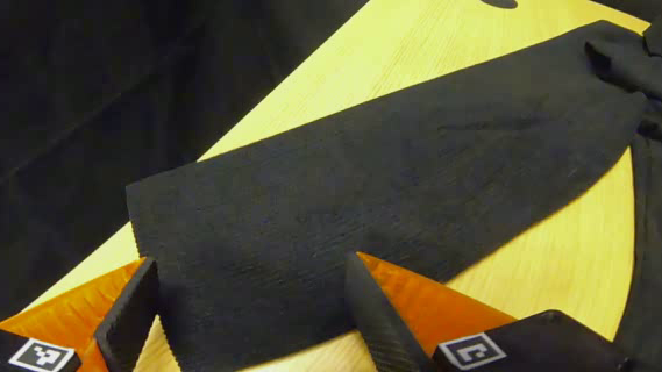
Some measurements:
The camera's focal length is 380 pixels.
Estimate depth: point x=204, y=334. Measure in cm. 12.1
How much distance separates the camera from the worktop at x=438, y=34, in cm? 26.6
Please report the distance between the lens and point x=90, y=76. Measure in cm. 38.9
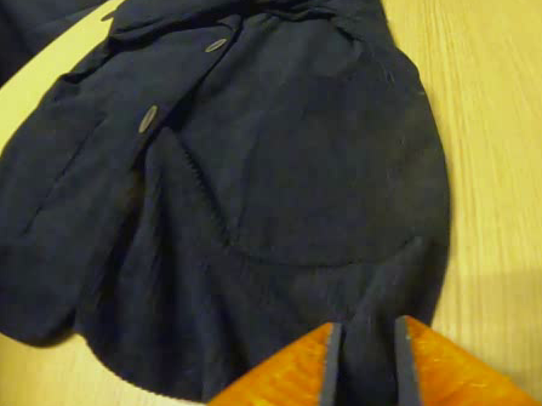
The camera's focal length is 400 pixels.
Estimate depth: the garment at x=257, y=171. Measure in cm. 20.1
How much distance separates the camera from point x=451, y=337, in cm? 12.6
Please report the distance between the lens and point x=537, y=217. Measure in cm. 14.4
